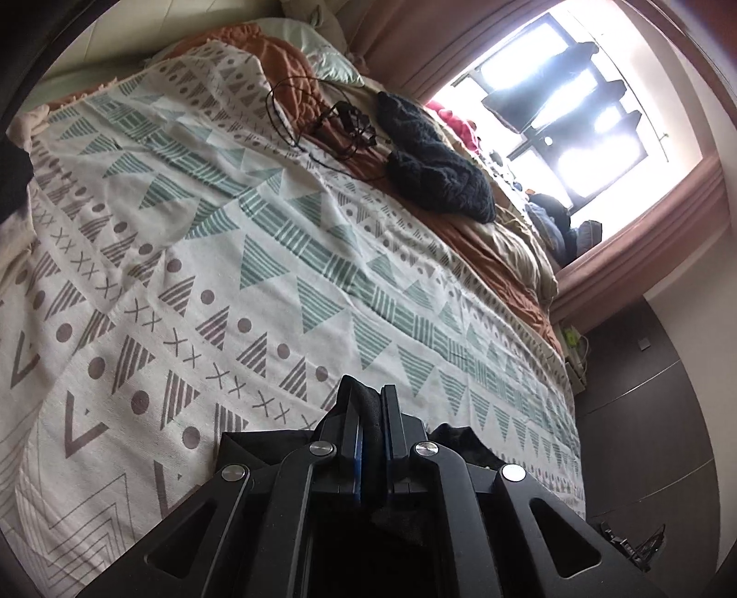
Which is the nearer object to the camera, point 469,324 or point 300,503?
point 300,503

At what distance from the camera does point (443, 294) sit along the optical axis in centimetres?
56.7

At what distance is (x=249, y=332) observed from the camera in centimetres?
25.1

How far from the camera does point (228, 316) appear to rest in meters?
0.242

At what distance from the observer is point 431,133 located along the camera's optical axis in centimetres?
86.2

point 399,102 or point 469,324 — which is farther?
point 399,102

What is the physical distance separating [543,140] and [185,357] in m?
2.599

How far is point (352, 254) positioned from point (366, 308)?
89 millimetres

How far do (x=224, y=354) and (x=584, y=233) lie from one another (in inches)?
81.39

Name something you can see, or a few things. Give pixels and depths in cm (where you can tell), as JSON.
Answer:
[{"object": "patterned bedspread", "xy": [230, 239], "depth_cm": 28.3}, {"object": "black garment", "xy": [368, 414]}]

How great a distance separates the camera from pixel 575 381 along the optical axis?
1.464 metres

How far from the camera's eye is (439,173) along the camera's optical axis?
651 mm

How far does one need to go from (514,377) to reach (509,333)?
14.8 cm

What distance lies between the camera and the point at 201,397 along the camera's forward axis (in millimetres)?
186

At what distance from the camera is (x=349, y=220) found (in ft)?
1.565

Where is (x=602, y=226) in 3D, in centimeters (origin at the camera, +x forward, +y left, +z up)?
(134.7, -158.0, 62.8)

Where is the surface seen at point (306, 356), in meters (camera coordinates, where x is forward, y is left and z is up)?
(0.282, 0.064, -0.039)

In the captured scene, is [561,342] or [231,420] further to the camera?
[561,342]
